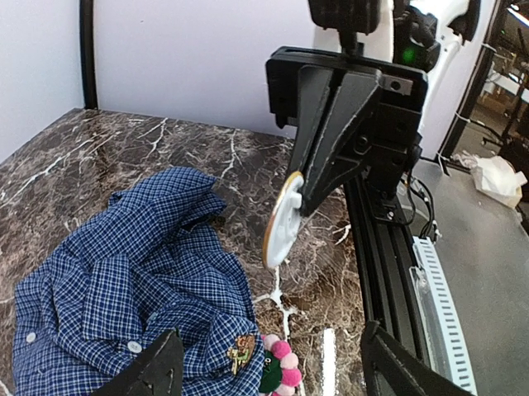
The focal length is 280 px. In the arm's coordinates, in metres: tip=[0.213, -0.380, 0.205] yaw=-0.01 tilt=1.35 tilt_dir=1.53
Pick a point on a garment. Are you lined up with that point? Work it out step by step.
Garment: at (145, 270)
Going straight down, the gripper lands: below the image
Gap right in the image ≈ -0.110 m
Gap up in the image ≈ 0.140 m
Image right, in the arm's axes = (cos(yaw), sin(yaw)) = (cos(-0.01), sin(-0.01)) = (1.000, -0.010)
Image up, in the arm's axes = (-sin(yaw), cos(yaw)) = (0.010, 1.000)
Move = gap right · image right + gap up · image up = -0.110 · (1.000, -0.010) + 0.140 · (0.010, 1.000) = (-0.109, 0.141) m
New position = tip + move = (0.213, -0.380) + (-0.109, 0.141) = (0.104, -0.239) m
Distance to move = √((-0.109)² + 0.141²) = 0.178 m
Lined up (within 0.02 m)? 0.178 ≥ 0.02, so no
